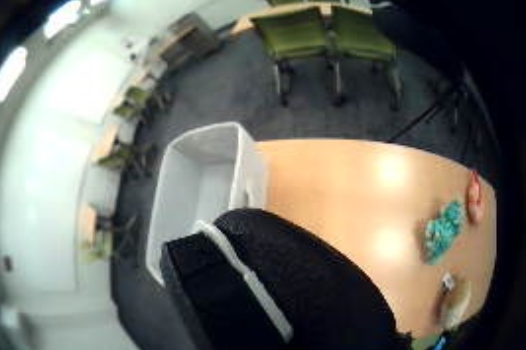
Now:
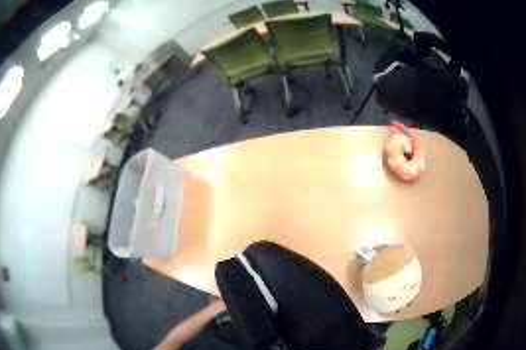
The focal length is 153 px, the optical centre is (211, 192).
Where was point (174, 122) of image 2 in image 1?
[195, 98]
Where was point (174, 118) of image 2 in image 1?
[195, 94]
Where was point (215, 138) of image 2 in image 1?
[248, 118]
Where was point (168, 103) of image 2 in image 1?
[186, 77]
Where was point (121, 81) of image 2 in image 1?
[133, 55]
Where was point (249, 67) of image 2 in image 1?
[300, 46]
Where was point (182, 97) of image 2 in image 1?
[204, 71]
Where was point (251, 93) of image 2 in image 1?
[290, 73]
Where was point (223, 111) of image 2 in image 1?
[256, 89]
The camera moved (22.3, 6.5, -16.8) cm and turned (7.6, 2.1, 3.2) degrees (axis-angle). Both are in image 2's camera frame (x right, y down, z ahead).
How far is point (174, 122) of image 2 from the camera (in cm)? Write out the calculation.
In image 1: (195, 98)
Lens distortion: too large to triangulate
Depth by eye ≈ 223.1 cm
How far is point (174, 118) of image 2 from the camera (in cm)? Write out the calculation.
In image 1: (195, 94)
Lens distortion: too large to triangulate
Depth by eye ≈ 227.8 cm
